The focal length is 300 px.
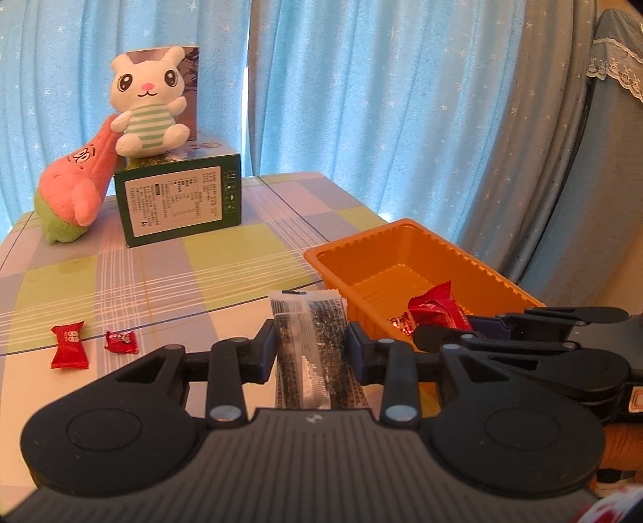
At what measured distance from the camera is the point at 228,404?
0.207 feet

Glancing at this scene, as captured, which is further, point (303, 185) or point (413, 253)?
point (303, 185)

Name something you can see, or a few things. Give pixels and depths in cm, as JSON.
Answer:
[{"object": "pink plush", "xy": [80, 181], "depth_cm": 37.4}, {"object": "orange tray", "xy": [402, 241], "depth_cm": 45.4}, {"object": "green box", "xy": [181, 201], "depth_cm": 42.6}, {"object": "white rabbit plush", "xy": [151, 101], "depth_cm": 35.0}]

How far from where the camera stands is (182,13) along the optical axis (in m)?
0.500

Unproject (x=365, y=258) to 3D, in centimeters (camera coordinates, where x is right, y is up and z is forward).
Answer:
(7.1, -0.5, 41.0)

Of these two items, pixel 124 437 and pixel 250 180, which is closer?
pixel 124 437

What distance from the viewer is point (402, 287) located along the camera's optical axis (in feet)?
1.377

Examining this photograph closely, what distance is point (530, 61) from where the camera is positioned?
2.332 feet

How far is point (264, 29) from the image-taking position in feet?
1.747

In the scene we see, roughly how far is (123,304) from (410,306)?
32.8 centimetres

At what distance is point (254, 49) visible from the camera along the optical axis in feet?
1.820

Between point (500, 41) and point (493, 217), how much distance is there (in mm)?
712

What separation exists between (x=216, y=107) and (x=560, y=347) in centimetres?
71.3

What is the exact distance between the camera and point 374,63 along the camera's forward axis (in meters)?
0.675

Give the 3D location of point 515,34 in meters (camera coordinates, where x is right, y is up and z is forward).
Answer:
(0.645, 0.702, 0.598)

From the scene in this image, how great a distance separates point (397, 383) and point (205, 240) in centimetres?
43.2

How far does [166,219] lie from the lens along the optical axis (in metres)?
0.425

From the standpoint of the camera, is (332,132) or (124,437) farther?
(332,132)
